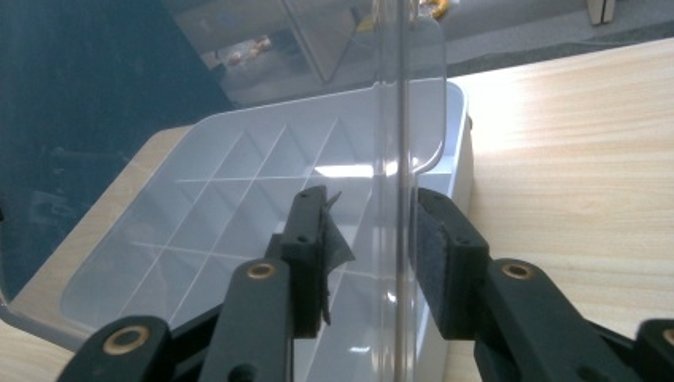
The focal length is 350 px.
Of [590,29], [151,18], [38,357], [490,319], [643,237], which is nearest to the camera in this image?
[490,319]

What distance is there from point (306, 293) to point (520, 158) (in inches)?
10.99

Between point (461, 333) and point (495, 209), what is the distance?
22.2cm

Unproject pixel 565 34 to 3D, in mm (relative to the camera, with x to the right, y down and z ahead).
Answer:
(940, -642, 1409)

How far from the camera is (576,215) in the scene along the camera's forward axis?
247 mm

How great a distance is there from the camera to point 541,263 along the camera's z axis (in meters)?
0.236

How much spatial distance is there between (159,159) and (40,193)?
9.7 cm

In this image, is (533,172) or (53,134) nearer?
(53,134)

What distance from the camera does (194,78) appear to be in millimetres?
190

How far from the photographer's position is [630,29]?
4.220 feet

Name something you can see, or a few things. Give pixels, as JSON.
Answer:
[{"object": "lid", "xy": [402, 96]}]

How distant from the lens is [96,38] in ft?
0.658

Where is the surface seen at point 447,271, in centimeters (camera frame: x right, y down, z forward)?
(2.4, 1.8, 7.5)

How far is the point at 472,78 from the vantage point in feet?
1.262

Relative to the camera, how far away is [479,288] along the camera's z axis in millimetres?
71

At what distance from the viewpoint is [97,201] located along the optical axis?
223mm

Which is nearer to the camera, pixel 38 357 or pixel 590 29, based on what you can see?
pixel 38 357

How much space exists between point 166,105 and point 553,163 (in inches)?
11.37
